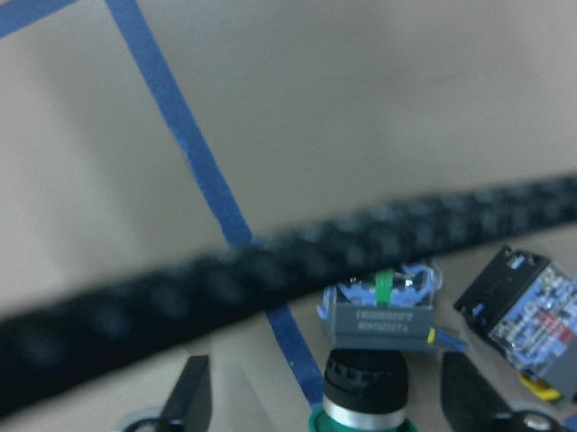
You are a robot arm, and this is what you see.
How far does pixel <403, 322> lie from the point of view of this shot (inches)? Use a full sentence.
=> Seen from the camera, pixel <403, 322> lies at a depth of 5.4 inches.
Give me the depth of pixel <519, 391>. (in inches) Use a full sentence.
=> From the lens, pixel <519, 391> is about 6.9 inches away.
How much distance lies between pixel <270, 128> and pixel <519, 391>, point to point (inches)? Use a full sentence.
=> The direct distance between pixel <270, 128> and pixel <519, 391> works out to 5.9 inches.
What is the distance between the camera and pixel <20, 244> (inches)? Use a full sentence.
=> The camera is separated from pixel <20, 244> by 6.3 inches.
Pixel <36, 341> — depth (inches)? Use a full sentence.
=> Along the camera's viewing axis, pixel <36, 341> is 5.5 inches out.
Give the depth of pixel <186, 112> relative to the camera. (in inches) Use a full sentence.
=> The estimated depth of pixel <186, 112> from the camera is 6.2 inches.
